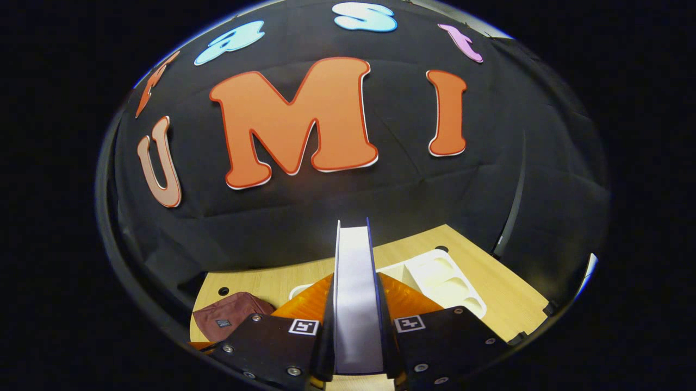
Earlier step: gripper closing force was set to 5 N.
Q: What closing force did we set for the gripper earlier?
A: 5 N
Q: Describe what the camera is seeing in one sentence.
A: A fisheye view past a gripper shows a wooden table with a white compartment tray and a maroon fabric item, in front of a black backdrop with large colorful letters.
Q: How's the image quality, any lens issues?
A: Strong fisheye distortion with black corners, but the letters are clear and readable.
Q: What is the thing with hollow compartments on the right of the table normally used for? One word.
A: Holding
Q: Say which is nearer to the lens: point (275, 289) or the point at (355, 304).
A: The point at (355, 304).
